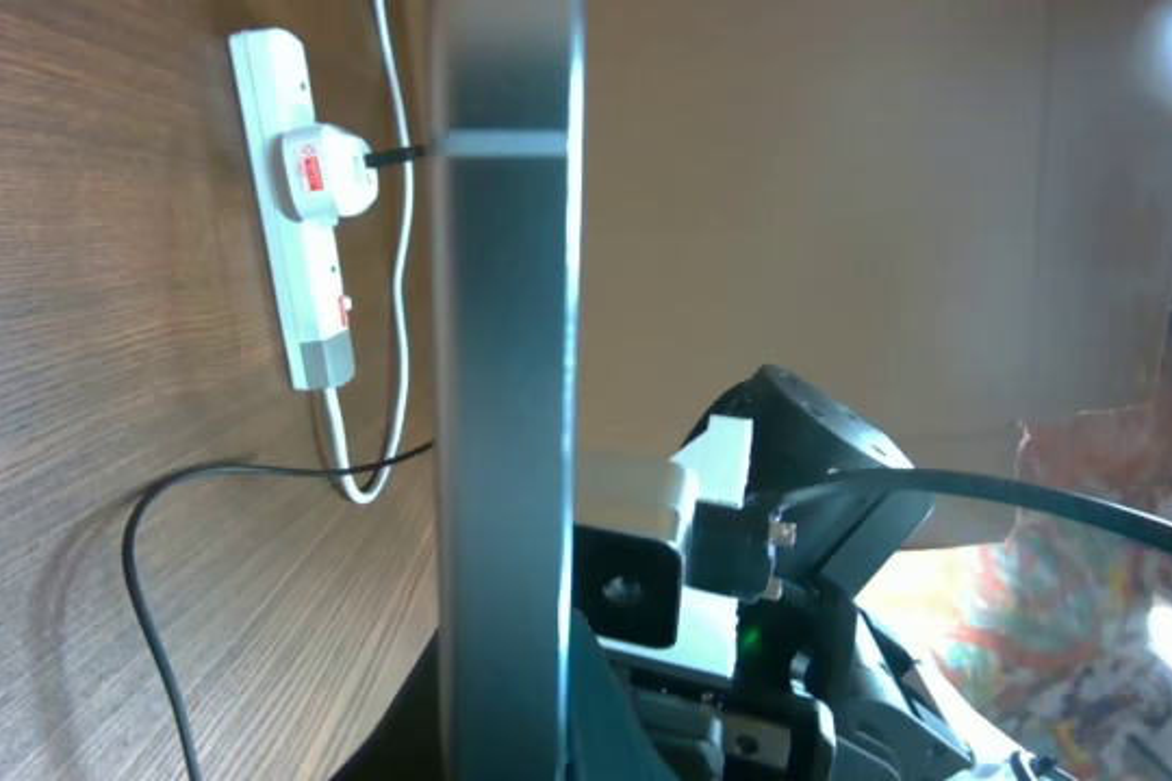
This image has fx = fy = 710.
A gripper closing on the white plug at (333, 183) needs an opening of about 2.0 inches.
